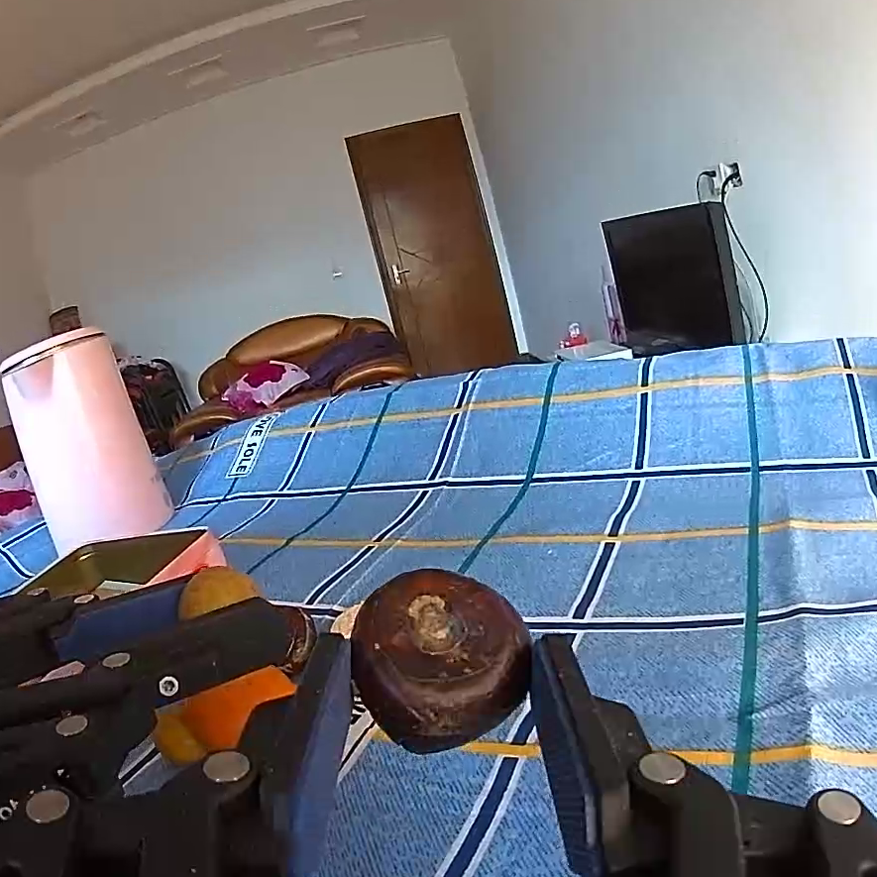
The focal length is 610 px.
Edge to edge, how wide is the dark brown round fruit at (438,644)? 3.4 cm
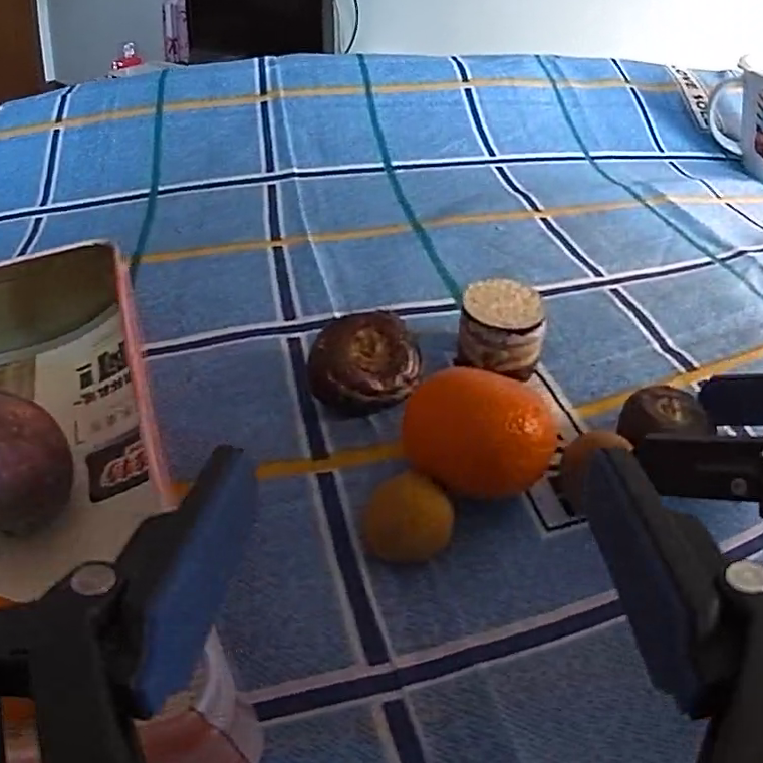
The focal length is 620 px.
Edge to edge, how wide is the orange at (478,430)? 4.6 cm
